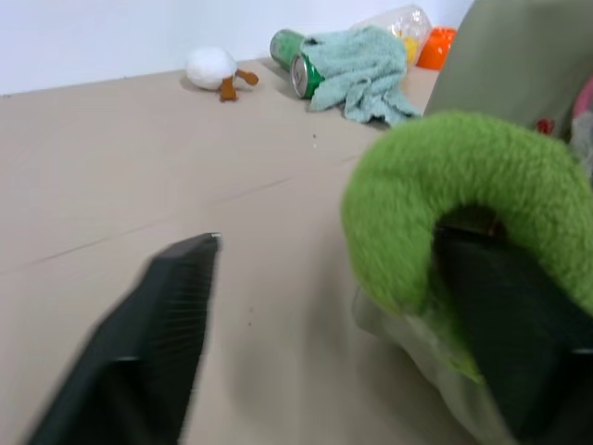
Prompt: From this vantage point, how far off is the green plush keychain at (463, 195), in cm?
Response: 8.1 centimetres.

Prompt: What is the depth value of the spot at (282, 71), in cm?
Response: 54.5 centimetres.

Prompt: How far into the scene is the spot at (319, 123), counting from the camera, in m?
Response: 0.406 metres.

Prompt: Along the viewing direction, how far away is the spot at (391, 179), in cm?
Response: 8.4 centimetres.

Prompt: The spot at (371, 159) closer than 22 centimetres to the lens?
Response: Yes.

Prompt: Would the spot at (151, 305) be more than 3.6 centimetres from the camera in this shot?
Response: Yes.

